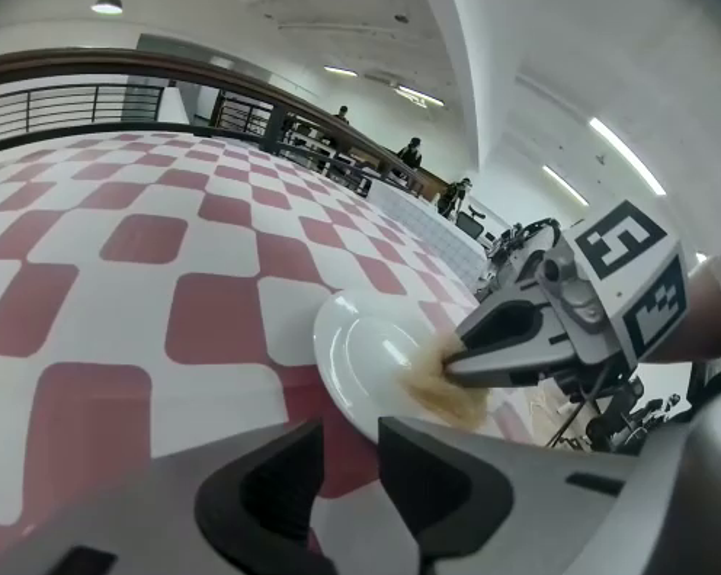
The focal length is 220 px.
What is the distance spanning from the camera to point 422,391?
0.159 m

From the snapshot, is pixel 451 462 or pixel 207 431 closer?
pixel 451 462

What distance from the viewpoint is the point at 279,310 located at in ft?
0.544

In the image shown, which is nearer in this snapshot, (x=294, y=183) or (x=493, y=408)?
(x=493, y=408)

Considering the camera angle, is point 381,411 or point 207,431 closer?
point 207,431

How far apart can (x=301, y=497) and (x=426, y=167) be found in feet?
18.848

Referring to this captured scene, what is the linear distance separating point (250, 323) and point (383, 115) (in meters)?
6.133

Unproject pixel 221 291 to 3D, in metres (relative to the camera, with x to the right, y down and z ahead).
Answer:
(-0.105, 0.001, 0.149)

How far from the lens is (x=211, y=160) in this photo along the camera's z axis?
36.3cm

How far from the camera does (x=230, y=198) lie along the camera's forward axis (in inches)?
10.70

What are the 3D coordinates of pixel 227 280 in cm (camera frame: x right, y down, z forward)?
(-10.7, -0.7, 16.0)

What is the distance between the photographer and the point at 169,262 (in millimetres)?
141

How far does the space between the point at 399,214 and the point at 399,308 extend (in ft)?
4.313

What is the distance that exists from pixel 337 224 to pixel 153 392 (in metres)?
0.354

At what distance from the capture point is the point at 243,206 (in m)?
0.268

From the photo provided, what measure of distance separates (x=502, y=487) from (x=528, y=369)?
12.0cm

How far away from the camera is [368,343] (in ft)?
0.595

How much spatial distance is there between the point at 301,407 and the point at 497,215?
572.2 centimetres

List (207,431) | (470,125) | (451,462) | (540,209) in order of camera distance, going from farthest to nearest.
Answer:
(540,209), (470,125), (207,431), (451,462)

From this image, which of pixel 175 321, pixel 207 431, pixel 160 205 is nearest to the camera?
pixel 207 431

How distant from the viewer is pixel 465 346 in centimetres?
17.6

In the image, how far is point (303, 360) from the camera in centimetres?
14.1

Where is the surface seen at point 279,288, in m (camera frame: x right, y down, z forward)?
(-0.071, 0.000, 0.185)
